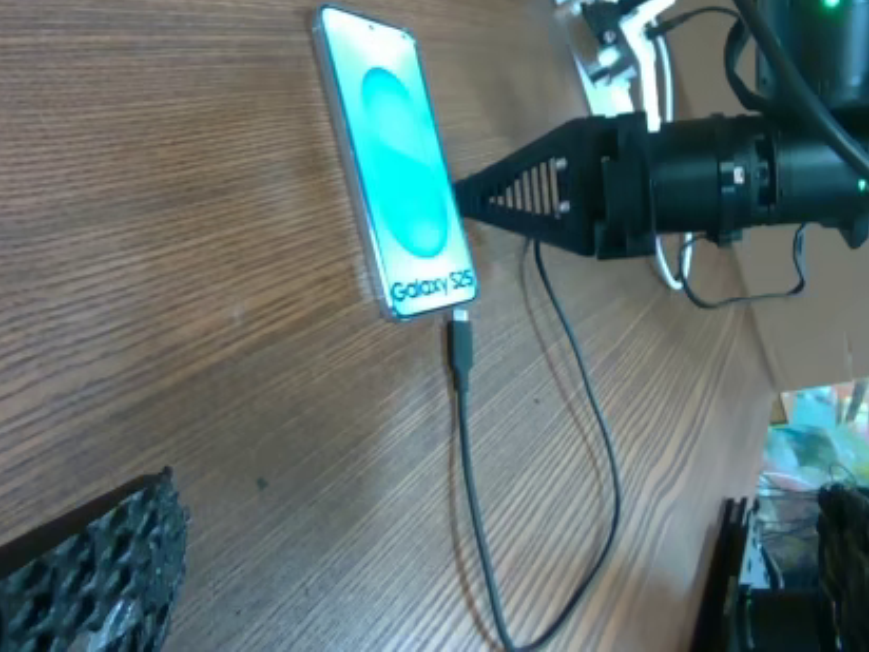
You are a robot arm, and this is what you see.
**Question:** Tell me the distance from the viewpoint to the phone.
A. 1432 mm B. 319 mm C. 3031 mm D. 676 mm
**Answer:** B

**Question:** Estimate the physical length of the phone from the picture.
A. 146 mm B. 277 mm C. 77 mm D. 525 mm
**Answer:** A

